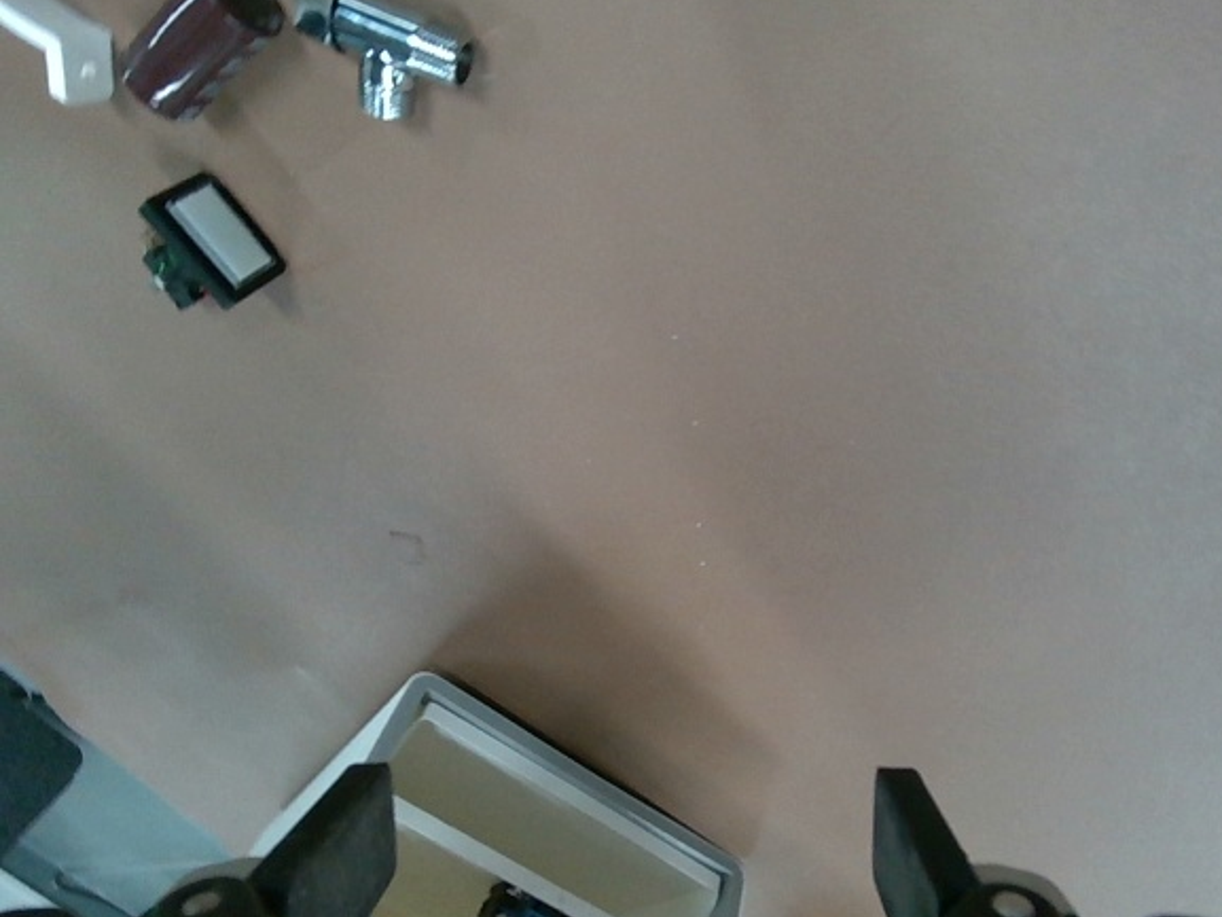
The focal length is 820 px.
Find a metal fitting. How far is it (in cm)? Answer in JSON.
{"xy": [403, 47], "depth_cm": 28.1}
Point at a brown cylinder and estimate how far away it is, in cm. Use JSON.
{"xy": [208, 28], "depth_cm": 28.8}
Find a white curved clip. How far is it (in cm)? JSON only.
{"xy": [77, 43], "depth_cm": 31.5}
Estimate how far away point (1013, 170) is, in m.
0.275
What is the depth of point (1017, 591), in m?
0.384
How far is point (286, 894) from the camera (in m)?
0.114
